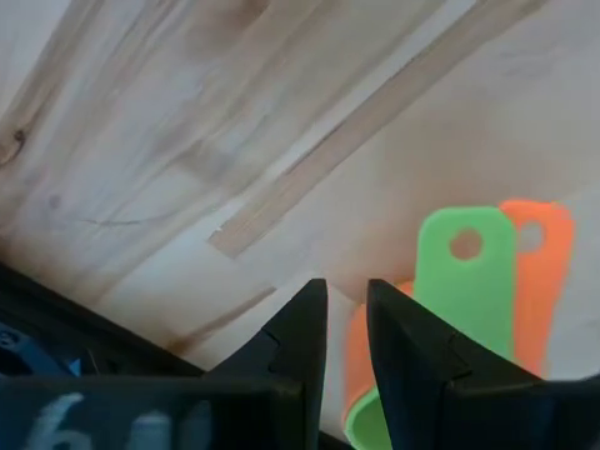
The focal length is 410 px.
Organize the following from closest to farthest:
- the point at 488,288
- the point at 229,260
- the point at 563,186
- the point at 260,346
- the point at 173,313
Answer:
the point at 260,346, the point at 488,288, the point at 563,186, the point at 229,260, the point at 173,313

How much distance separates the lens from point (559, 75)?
13.4 centimetres

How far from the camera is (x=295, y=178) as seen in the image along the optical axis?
6.45 inches

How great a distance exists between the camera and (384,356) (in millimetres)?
87

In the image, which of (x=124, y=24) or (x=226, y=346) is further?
(x=226, y=346)

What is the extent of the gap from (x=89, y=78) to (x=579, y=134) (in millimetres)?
178

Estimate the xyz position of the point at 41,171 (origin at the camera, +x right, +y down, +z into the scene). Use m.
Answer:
(-0.104, -0.021, 0.166)

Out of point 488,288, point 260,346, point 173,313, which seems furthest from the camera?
point 173,313

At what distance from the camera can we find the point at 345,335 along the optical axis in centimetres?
22.4

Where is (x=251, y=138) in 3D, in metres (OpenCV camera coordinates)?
(-0.018, -0.033, 0.154)

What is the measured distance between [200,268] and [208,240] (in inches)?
0.73

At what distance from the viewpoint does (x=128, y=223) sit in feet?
0.595

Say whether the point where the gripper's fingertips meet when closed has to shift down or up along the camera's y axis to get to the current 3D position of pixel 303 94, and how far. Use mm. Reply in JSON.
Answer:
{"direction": "up", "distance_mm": 66}

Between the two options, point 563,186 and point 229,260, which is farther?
point 229,260

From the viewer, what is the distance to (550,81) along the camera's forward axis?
0.136 m

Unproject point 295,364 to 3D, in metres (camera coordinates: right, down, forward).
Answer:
(-0.001, 0.021, 0.062)

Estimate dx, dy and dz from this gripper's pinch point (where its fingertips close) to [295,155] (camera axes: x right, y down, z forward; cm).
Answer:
(-1.6, -4.7, 4.9)

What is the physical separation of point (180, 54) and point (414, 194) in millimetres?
102

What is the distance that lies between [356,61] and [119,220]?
4.74 inches

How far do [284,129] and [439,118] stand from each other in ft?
0.186

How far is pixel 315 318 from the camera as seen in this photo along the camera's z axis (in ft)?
0.264

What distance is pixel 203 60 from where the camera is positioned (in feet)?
0.450

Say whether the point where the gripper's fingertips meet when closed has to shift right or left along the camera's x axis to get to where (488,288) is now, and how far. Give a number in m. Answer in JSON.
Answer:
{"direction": "right", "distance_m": 0.047}

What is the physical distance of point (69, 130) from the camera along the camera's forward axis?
155 mm

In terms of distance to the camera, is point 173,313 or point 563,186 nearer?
point 563,186

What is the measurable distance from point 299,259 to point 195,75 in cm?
9.2

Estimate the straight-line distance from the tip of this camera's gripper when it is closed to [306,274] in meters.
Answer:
0.088
